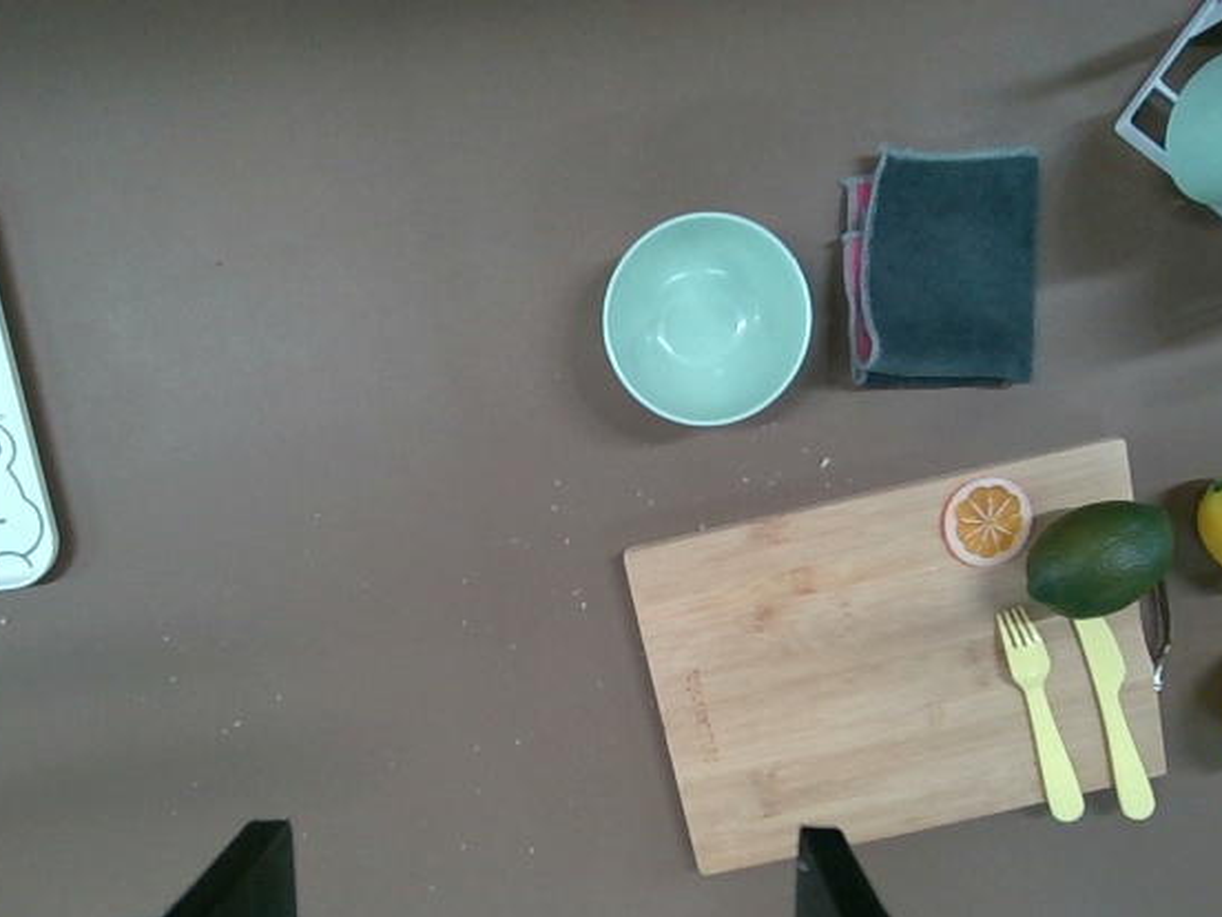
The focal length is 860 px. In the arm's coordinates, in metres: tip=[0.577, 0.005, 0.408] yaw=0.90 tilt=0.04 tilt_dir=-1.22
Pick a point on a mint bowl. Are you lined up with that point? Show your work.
Mint bowl: pixel (705, 297)
Going straight down, the gripper lands at: (602, 530)
Gap right in the picture ≈ 0.065 m
Gap up in the picture ≈ 0.146 m
Picture right, in the arm's axes = (cos(yaw), sin(yaw)) = (cos(0.90), sin(0.90)) = (0.622, 0.783)
Picture up, in the arm's axes = (-sin(yaw), cos(yaw)) = (-0.783, 0.622)
Move = gap right × picture right + gap up × picture up = 0.065 × (0.622, 0.783) + 0.146 × (-0.783, 0.622) = (-0.074, 0.142) m
Target = tip + move = (0.577, 0.005) + (-0.074, 0.142) = (0.503, 0.147) m
Distance to move = √((-0.074)² + 0.142²) = 0.160 m
Lined up (within 0.02 m)? 0.160 ≥ 0.02, so no
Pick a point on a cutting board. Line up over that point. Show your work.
Cutting board: pixel (833, 687)
Going straight down, the gripper lands at: (602, 530)
Gap right in the picture ≈ 0.152 m
Gap up in the picture ≈ -0.106 m
Picture right, in the arm's axes = (cos(yaw), sin(yaw)) = (cos(0.90), sin(0.90)) = (0.622, 0.783)
Picture up, in the arm's axes = (-sin(yaw), cos(yaw)) = (-0.783, 0.622)
Move = gap right × picture right + gap up × picture up = 0.152 × (0.622, 0.783) + (-0.106) × (-0.783, 0.622) = (0.178, 0.053) m
Target = tip + move = (0.577, 0.005) + (0.178, 0.053) = (0.755, 0.058) m
Distance to move = √(0.178² + 0.053²) = 0.186 m
Lined up already (within 0.02 m)? 0.186 ≥ 0.02, so no
